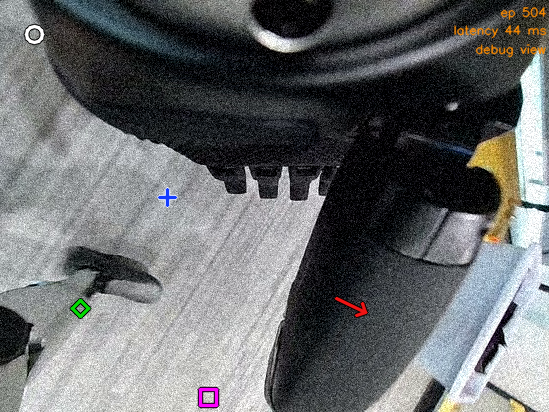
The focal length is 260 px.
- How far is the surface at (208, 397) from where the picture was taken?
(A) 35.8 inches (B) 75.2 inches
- A
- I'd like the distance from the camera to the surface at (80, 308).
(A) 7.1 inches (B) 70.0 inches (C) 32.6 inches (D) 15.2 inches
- D
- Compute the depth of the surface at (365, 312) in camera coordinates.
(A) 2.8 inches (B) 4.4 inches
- A
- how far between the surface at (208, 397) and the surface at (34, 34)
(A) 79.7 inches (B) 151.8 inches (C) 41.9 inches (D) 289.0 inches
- C
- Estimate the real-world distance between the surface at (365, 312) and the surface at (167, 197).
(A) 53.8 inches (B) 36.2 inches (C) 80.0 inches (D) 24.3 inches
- D
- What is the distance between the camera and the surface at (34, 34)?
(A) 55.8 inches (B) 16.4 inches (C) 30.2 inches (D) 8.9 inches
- B
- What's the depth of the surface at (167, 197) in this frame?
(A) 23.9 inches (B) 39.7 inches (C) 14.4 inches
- A
